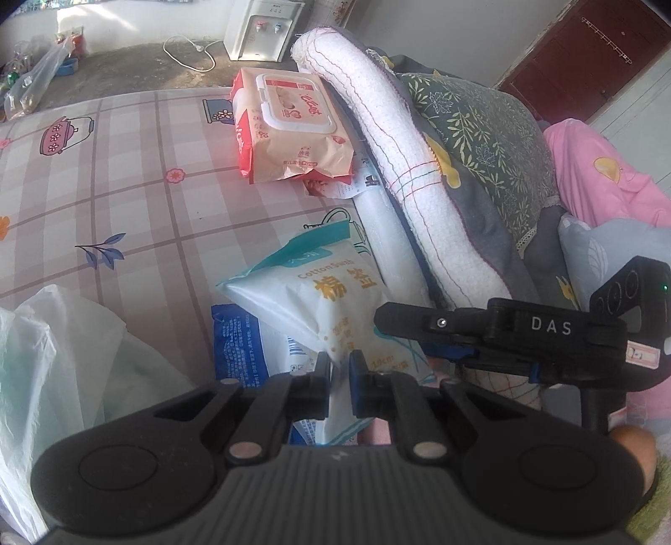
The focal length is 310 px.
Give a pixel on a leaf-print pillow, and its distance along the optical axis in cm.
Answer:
(482,138), 34.2 cm

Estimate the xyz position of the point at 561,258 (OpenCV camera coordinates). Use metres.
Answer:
(0.400, -0.052, 0.461)

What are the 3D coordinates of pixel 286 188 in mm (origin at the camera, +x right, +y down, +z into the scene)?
(-54, -101, 309)

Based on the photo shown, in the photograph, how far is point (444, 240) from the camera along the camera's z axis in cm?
28.2

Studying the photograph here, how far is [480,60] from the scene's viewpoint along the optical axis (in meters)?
1.756

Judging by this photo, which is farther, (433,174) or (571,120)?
(571,120)

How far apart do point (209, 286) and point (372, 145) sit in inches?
8.60

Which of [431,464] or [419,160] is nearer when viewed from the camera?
[431,464]

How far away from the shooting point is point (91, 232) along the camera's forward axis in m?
0.210

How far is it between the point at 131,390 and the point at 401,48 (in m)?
2.164

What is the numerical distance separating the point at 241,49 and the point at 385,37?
0.888 meters

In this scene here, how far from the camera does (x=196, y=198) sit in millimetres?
265

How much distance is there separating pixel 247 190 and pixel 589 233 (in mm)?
491

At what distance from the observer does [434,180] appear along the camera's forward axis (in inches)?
11.14

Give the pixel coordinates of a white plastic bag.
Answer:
(63,356)

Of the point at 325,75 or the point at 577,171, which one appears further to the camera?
the point at 577,171

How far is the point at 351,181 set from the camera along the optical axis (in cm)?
31.2

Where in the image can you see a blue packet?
(238, 348)

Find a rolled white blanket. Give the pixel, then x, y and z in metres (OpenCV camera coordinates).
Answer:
[399, 167], at (0.059, -0.119, 0.292)

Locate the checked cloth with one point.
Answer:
(125,188)

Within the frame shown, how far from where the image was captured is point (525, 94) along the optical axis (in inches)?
73.89

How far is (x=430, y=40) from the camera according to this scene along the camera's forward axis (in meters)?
1.506

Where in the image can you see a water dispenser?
(262,25)
